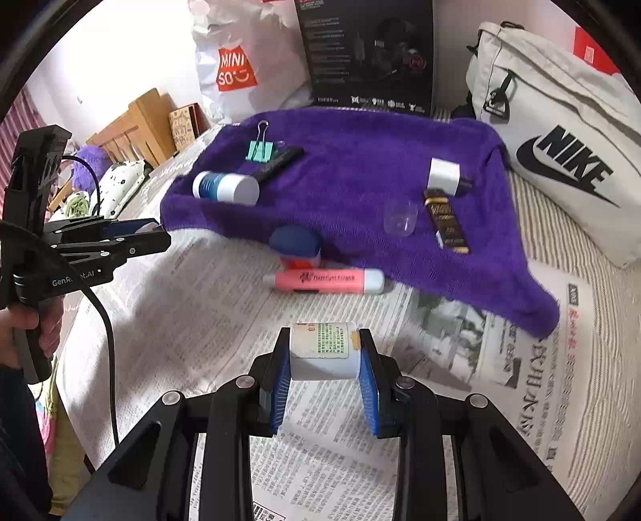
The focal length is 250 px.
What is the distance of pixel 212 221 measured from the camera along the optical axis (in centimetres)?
21.8

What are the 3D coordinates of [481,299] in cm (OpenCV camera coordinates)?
(10.7, 1.8, 14.4)

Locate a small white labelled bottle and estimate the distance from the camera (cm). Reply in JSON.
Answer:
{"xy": [323, 351], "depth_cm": 9.8}

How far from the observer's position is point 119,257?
0.132 meters

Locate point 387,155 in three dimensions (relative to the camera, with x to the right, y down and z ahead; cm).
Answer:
(7.1, -13.5, 25.4)

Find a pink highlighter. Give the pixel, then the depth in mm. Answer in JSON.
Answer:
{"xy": [325, 280], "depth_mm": 172}

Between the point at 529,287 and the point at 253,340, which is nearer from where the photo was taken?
the point at 529,287

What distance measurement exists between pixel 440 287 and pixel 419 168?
5.72 inches

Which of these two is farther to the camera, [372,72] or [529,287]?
[372,72]

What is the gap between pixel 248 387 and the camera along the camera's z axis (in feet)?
0.234

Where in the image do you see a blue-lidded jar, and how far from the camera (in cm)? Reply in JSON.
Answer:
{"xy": [296, 244], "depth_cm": 16.6}

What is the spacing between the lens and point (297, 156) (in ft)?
0.894

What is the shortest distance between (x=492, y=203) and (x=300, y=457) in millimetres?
246

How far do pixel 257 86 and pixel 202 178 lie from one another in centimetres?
22.4

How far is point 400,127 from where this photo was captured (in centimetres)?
25.7

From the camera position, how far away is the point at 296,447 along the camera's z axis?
4.74 inches

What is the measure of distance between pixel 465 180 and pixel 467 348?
6.07 inches

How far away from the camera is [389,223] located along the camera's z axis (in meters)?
0.199

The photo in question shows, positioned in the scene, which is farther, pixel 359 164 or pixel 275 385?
pixel 359 164

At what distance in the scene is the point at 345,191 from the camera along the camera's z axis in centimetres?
22.9
